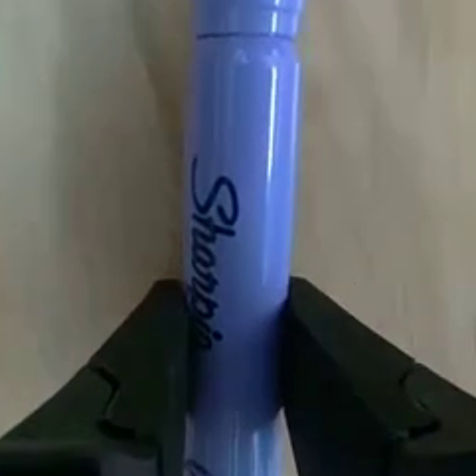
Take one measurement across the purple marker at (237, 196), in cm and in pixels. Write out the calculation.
Physical size ≈ 1.5 cm
Endpoints: (184, 196), (292, 198)
Size in the image = √((292 - 184)² + (198 - 196)²) = 108 px
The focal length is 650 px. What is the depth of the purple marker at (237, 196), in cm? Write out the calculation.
Distance = focal length · physical size / size in the image = 650 · 1.5 / 108 = 9.0 cm
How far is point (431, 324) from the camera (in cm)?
10.8
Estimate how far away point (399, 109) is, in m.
0.100
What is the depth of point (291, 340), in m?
0.089
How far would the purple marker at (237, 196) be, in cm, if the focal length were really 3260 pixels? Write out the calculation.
Distance = focal length · physical size / size in the image = 3260 · 1.5 / 108 = 45.3 cm
